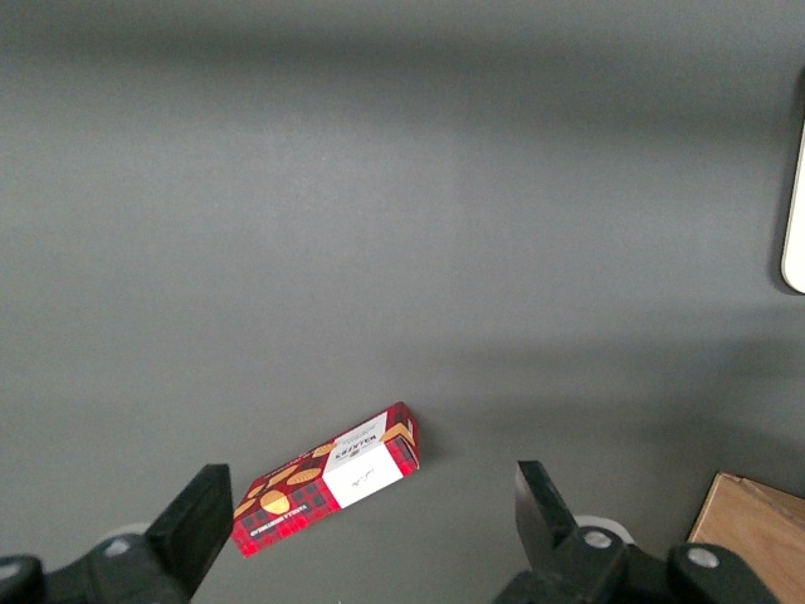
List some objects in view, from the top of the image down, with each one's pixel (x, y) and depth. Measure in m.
- red cookie box: [381, 451], 0.475 m
- brown wooden block: [764, 525], 0.523 m

